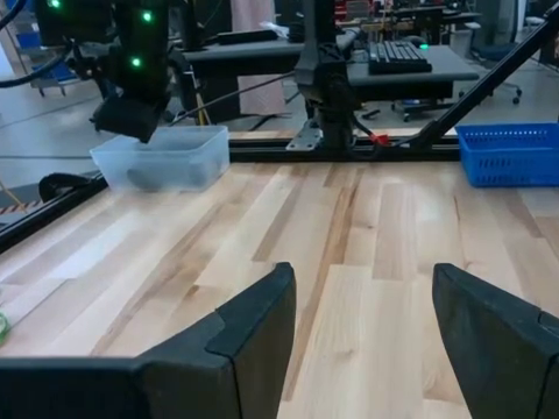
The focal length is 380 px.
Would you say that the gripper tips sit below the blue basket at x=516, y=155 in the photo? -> Yes.
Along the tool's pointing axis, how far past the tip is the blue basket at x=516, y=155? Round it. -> Approximately 0.38 m.
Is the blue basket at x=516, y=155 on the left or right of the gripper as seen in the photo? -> Easy: right.
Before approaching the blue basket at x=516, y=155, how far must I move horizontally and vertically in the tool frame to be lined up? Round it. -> Move the gripper 0.22 m right and 0.04 m down.
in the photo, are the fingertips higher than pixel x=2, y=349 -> Yes.
